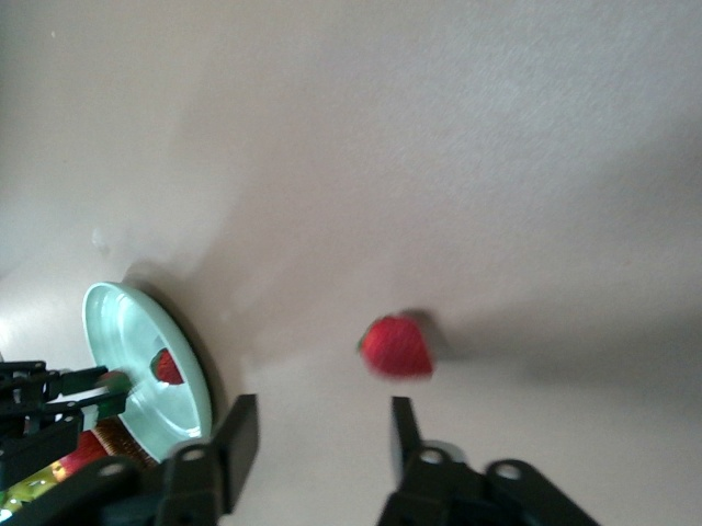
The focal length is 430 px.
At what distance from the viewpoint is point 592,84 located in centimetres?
15.4

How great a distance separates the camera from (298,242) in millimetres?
273

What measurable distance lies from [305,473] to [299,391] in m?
0.08

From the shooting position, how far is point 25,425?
0.37m

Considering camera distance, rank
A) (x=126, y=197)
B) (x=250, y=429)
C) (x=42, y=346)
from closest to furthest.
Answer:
1. (x=250, y=429)
2. (x=126, y=197)
3. (x=42, y=346)

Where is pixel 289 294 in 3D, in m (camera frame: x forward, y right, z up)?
(0.294, -0.045, -0.020)

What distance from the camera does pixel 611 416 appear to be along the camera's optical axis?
185 mm

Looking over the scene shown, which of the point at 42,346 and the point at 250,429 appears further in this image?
the point at 42,346

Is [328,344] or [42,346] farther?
[42,346]

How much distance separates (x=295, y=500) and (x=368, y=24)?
37.3 centimetres

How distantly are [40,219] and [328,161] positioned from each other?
1.700 ft

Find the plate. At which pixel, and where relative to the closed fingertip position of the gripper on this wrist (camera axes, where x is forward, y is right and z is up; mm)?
[144,384], offset (313, -226, -75)

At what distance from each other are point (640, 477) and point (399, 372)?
0.12 m

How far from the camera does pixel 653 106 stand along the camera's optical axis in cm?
14.5

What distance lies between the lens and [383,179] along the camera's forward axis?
0.22 meters

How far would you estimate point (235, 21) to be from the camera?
0.25 metres

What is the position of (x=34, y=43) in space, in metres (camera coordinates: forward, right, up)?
(0.419, -0.317, 0.220)

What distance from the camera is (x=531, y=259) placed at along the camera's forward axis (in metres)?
0.19
